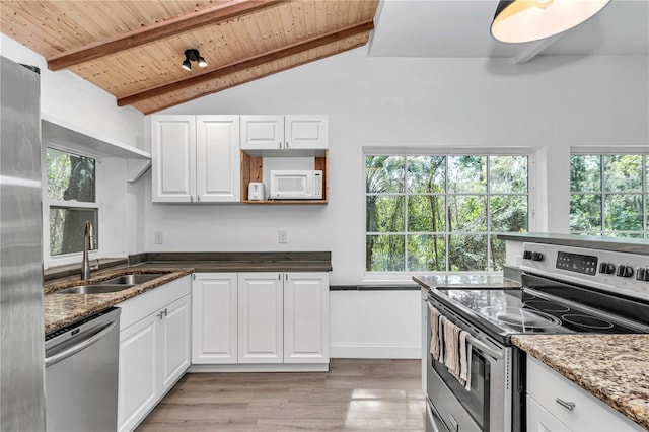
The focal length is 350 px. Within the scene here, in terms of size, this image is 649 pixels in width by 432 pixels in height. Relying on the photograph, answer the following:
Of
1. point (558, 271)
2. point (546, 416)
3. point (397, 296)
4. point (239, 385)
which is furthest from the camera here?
point (397, 296)

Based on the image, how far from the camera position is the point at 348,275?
3264 mm

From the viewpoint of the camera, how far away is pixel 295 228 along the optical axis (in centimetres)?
327

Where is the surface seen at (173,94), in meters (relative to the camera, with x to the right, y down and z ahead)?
(-1.32, -1.06, 3.03)

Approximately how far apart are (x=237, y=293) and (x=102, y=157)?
1660 millimetres

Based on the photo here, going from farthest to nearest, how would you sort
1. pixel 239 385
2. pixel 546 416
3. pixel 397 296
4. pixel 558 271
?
pixel 397 296 > pixel 239 385 > pixel 558 271 > pixel 546 416

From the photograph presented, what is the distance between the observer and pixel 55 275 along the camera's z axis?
7.22ft

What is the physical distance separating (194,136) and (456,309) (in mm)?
2471

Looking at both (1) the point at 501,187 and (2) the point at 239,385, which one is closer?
(2) the point at 239,385

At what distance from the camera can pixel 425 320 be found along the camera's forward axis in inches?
80.1

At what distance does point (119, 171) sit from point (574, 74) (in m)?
4.25

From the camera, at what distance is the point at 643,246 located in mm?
1192

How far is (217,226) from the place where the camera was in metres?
3.28

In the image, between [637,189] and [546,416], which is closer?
[546,416]

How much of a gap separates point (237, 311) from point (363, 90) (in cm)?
227

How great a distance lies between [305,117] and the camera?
2.92 m

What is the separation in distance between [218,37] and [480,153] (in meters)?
2.52

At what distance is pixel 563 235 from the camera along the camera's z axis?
1784mm

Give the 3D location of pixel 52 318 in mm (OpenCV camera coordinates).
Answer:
(-1071, 405, 1362)

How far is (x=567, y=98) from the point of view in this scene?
3248 millimetres

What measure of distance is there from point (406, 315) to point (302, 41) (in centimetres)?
258

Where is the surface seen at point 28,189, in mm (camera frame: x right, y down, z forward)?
(-702, -64, 822)
